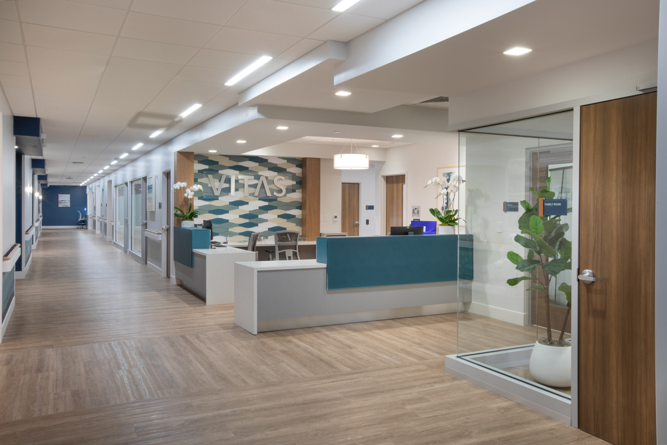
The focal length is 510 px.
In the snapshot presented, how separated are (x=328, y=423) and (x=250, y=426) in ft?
1.55

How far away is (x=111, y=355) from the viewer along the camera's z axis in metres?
4.60

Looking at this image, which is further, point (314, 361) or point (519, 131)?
point (314, 361)

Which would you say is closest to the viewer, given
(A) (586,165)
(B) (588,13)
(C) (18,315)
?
(B) (588,13)

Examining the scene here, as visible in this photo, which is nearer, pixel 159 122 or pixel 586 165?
pixel 586 165

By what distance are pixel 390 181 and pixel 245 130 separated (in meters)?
4.93

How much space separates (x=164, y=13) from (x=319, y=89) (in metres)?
1.89

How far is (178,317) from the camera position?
20.4ft

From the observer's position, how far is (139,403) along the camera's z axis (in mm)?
3477

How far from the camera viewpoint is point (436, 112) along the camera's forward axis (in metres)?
7.23

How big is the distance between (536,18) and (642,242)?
1334 mm

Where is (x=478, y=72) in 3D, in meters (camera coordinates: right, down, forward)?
(1.03, -1.07, 3.65)

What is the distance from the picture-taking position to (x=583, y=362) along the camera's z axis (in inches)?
122

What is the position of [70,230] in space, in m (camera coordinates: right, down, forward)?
(-14.67, 0.42, 28.56)

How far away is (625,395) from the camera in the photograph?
2.88 meters

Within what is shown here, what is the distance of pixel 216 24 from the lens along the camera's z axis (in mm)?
3662

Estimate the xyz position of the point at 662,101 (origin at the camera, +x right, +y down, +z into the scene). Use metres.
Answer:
(0.67, -0.25, 1.05)

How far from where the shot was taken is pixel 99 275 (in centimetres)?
1001

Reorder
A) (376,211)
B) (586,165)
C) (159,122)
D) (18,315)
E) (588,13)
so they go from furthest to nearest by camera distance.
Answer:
1. (376,211)
2. (159,122)
3. (18,315)
4. (586,165)
5. (588,13)

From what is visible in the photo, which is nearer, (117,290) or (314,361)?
(314,361)

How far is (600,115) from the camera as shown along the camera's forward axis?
9.77 feet

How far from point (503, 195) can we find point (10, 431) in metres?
3.52

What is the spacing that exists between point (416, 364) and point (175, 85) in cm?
377
